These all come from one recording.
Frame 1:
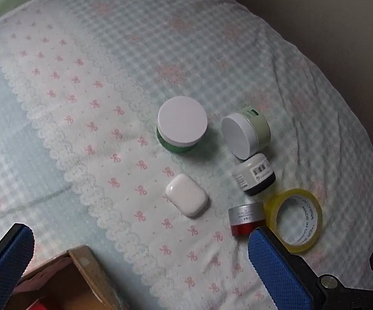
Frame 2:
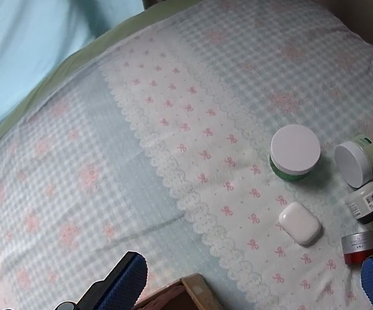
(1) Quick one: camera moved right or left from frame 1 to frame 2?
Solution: left
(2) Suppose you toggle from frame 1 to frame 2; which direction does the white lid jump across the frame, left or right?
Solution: right
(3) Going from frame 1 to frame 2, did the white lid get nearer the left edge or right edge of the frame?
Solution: right edge
